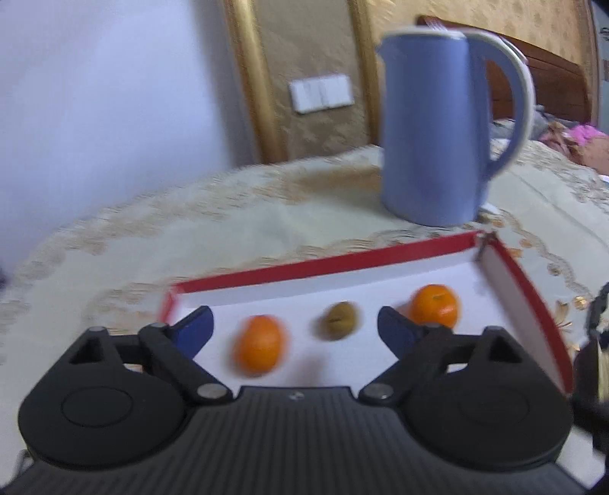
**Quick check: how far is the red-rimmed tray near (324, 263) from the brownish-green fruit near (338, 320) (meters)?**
About 0.062 m

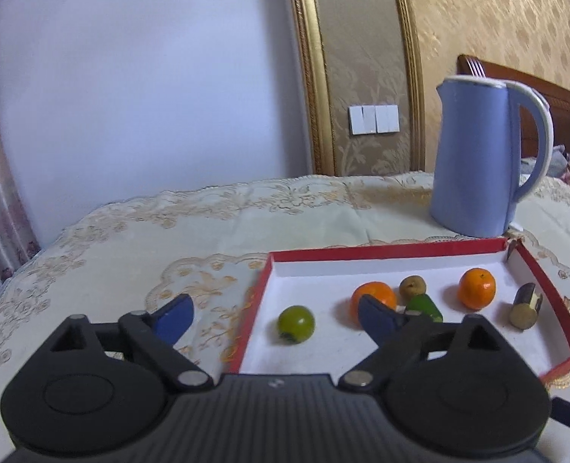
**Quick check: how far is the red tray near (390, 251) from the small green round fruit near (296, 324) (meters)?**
About 0.147 m

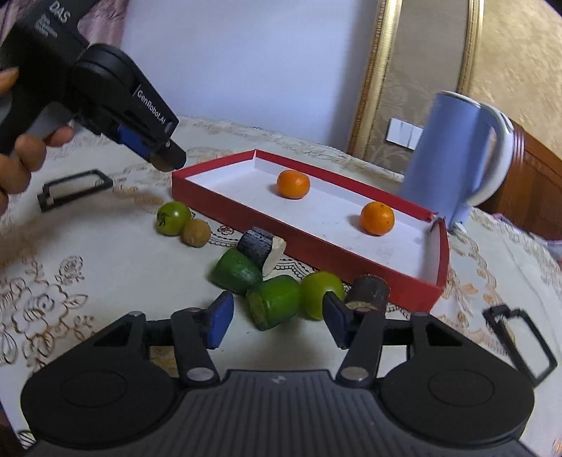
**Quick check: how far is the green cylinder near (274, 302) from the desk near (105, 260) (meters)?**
About 0.157 m

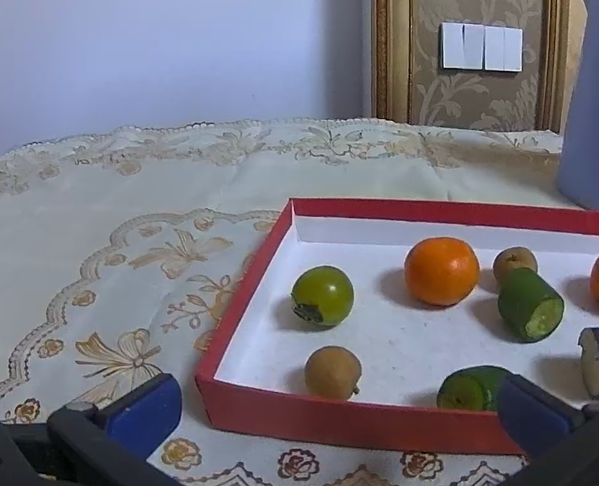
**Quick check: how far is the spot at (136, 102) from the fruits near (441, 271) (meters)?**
About 0.857 m

